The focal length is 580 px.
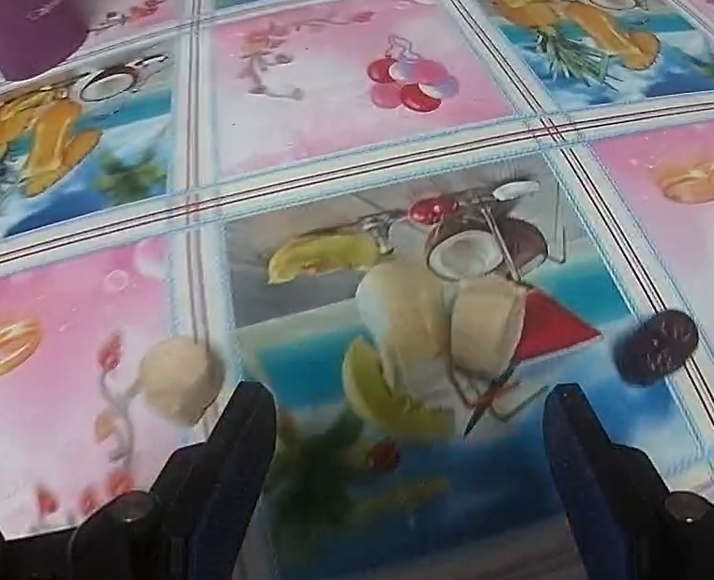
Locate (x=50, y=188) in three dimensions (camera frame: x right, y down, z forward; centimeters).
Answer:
(-13.6, -4.2, 22.6)

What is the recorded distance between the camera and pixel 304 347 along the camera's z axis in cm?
17.5

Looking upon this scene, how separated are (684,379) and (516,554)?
7.4 cm

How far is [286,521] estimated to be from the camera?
0.146 m

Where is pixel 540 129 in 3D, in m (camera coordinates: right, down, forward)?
(0.074, -0.064, 0.219)

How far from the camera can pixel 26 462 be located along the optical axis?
0.158 meters

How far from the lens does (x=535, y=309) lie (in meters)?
0.174

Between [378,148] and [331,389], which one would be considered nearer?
[331,389]

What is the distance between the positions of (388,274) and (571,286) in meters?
0.059

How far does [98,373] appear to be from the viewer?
0.174 meters

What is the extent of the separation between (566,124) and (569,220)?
53 mm

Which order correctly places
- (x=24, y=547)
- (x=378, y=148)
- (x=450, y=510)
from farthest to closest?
(x=378, y=148)
(x=450, y=510)
(x=24, y=547)

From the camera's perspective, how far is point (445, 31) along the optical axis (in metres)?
0.267

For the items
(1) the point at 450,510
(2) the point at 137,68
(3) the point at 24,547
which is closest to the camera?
(3) the point at 24,547

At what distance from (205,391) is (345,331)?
46mm

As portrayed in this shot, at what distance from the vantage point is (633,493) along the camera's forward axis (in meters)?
0.079

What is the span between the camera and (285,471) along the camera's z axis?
154mm

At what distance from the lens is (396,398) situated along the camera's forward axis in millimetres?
163

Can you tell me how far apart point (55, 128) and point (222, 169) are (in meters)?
0.106

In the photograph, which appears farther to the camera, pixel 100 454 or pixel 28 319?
pixel 28 319

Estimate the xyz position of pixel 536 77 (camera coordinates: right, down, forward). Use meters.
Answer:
(0.080, -0.096, 0.240)

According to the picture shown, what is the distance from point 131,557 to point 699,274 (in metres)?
0.187

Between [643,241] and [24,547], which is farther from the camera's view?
[643,241]
